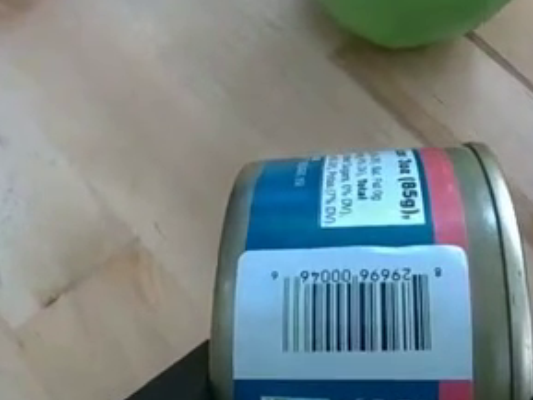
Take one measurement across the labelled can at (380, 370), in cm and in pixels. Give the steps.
Physical size ≈ 4.4 cm
Edge pixels: (211, 370), (532, 370)
Size in the image = 532 - 211 = 321 px
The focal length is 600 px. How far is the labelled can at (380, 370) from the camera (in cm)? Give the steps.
Depth = focal length * physical size / size in the image = 600 * 4.4 / 321 = 8.2 cm
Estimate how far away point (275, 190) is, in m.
0.097
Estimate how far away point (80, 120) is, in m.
0.192
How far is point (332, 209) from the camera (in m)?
0.092
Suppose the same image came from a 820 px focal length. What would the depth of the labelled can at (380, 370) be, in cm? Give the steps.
Depth = focal length * physical size / size in the image = 820 * 4.4 / 321 = 11.2 cm
